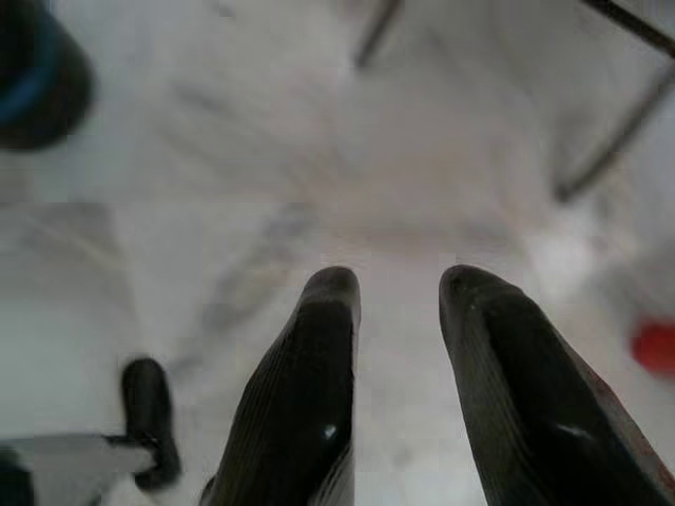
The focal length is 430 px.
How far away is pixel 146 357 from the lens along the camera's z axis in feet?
2.15

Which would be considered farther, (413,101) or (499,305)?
(413,101)

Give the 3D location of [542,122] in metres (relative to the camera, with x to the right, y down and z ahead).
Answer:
(0.433, -0.259, 0.889)

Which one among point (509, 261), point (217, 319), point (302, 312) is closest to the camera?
point (302, 312)

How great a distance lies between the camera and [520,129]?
881 mm

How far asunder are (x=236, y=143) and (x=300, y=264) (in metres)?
0.28

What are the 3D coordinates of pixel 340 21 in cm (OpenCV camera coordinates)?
(1.0, -45.4, 86.1)

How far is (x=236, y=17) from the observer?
863mm

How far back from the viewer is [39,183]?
0.83 metres

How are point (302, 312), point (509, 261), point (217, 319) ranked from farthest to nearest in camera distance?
point (509, 261), point (217, 319), point (302, 312)

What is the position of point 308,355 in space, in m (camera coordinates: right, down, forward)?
(-0.004, 0.016, 0.061)

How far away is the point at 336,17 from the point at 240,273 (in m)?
0.56

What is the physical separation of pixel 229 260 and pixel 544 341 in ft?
2.20

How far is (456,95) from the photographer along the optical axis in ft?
2.87

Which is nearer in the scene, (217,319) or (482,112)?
(217,319)

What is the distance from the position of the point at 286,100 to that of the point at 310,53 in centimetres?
11.2

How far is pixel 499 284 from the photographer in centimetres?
8.0

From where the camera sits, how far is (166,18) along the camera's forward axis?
86.1 cm

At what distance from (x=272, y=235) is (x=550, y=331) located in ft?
2.22

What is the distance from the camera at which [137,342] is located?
2.180 ft

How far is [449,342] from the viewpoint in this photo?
97mm

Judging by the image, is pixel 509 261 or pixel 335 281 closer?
pixel 335 281

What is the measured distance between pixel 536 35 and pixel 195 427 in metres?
1.01
